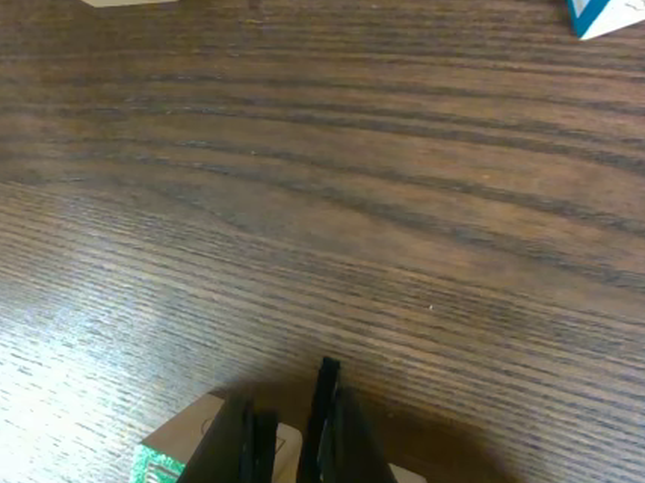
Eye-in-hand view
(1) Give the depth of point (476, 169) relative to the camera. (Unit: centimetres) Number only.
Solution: 11
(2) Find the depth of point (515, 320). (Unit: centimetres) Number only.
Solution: 11
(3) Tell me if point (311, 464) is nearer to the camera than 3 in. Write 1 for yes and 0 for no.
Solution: 0
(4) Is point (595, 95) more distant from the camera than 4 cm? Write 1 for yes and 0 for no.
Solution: 1
